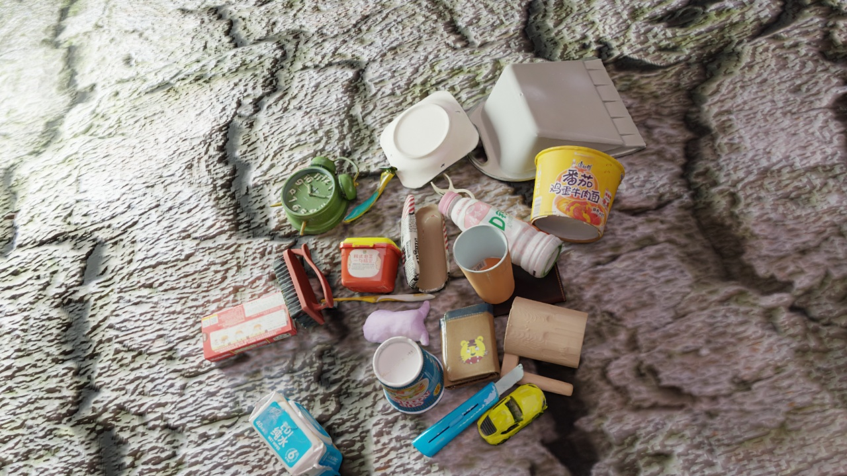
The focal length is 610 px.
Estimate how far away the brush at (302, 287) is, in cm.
99.0
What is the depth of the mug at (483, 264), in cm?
88.6
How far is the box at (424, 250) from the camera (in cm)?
97.0
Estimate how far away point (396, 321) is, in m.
0.919
